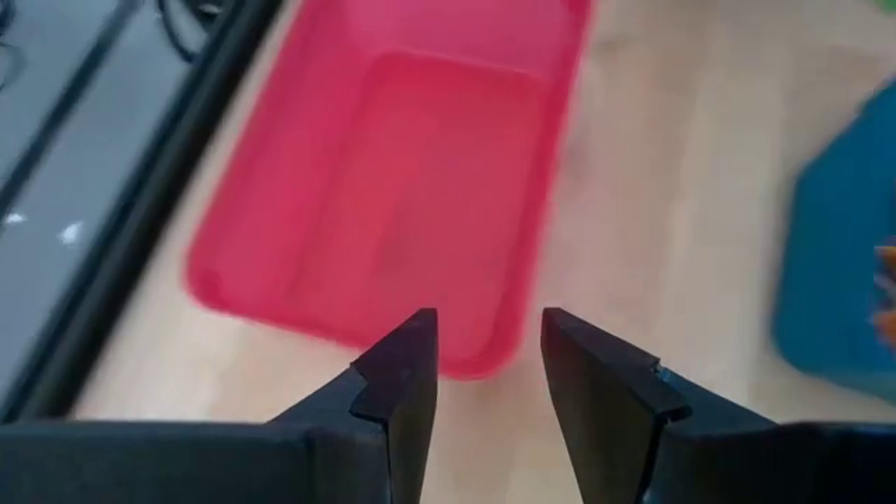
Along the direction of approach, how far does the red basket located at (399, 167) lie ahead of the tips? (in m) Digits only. 0.15
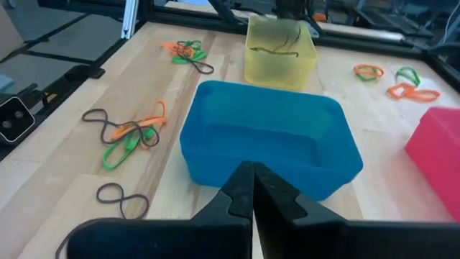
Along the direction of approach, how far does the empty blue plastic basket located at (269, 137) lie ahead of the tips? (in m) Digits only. 0.22
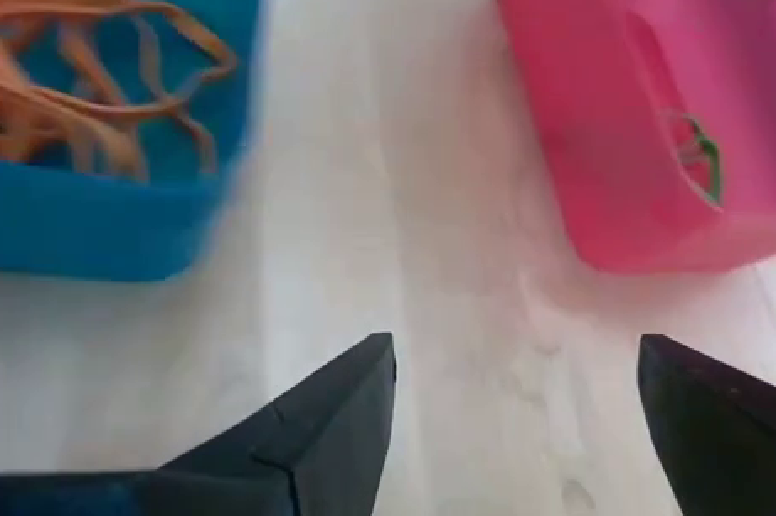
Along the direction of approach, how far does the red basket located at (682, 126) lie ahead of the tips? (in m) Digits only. 0.21
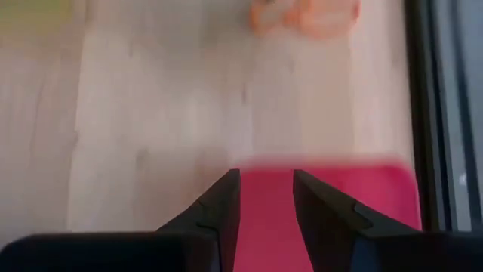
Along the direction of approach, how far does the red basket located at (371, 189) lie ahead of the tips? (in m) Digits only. 0.07
